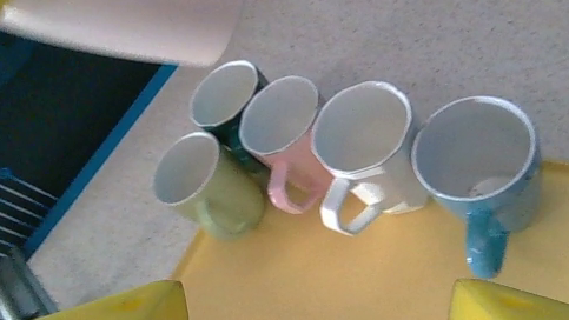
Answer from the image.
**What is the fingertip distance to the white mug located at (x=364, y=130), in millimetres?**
303

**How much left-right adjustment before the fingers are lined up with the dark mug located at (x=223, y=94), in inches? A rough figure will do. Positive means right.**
-4

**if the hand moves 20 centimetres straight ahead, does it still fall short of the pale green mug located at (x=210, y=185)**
Yes

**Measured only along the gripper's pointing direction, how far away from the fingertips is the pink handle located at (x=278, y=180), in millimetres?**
260

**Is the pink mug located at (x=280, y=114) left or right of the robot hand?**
left

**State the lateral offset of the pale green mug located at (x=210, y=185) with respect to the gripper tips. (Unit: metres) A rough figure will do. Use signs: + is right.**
-0.09

